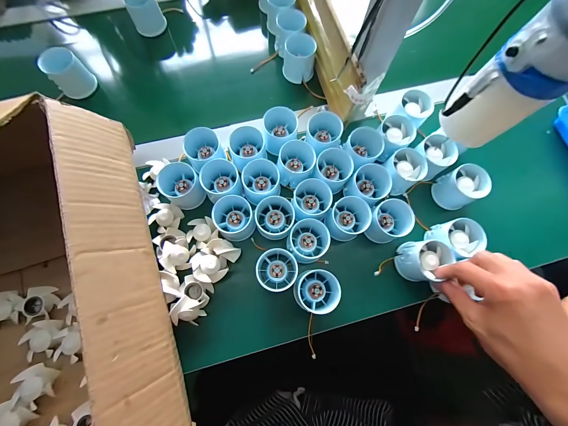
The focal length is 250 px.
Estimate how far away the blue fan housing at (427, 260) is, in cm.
33.8
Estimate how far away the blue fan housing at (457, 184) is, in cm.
37.1
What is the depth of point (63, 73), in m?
0.384
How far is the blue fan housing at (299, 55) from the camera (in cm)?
42.6
